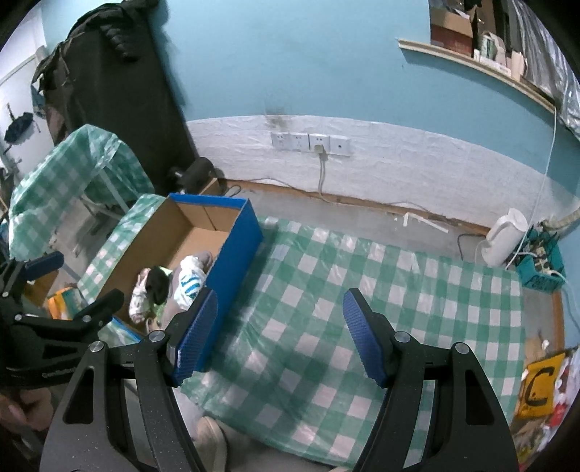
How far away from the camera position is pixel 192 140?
3.602ft

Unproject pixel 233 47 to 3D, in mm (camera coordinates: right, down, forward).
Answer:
(-181, -719, 620)

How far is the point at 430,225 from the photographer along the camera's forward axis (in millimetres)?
855

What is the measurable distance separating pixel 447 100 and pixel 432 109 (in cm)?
6.9

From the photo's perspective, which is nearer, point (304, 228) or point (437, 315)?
point (437, 315)

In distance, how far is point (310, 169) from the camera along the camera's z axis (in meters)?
0.97

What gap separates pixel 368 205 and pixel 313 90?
1.860ft

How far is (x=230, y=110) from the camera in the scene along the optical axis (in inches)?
34.48

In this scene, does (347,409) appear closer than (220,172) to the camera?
Yes

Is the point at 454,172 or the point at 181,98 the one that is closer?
the point at 454,172

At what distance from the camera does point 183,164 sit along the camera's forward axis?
1.11 metres

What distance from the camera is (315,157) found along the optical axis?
3.002 ft

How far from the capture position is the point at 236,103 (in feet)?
2.74

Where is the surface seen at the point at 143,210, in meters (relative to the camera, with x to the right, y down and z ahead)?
(-0.441, -0.078, 0.618)

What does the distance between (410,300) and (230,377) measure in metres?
0.34

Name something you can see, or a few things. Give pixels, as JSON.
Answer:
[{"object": "white kettle", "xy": [504, 236]}]

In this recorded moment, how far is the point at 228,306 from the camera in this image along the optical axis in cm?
37.8

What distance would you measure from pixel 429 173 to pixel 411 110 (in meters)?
0.27
